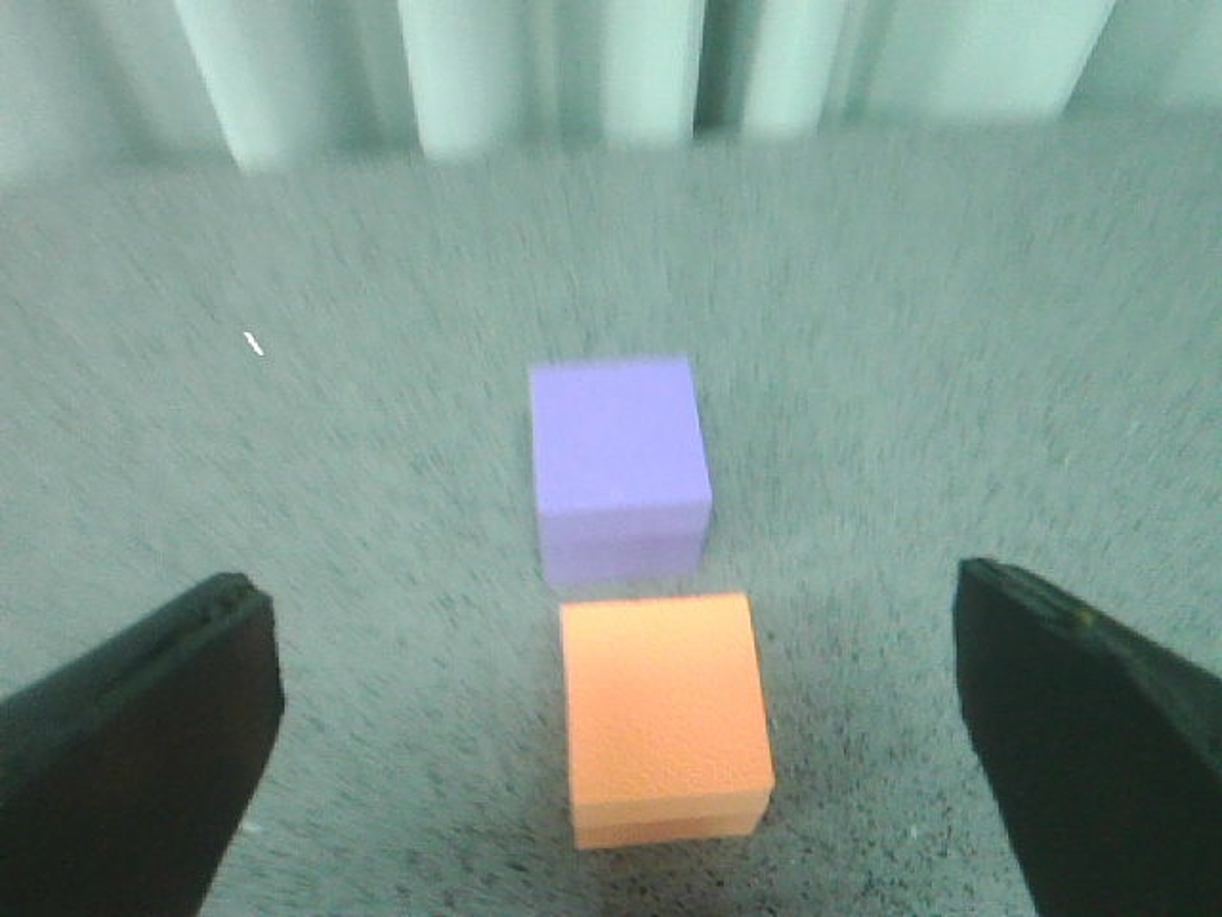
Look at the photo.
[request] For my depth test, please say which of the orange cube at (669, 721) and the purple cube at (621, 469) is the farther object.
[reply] purple cube
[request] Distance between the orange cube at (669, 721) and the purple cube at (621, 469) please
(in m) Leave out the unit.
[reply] 0.09
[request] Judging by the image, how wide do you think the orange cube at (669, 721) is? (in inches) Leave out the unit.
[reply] 2
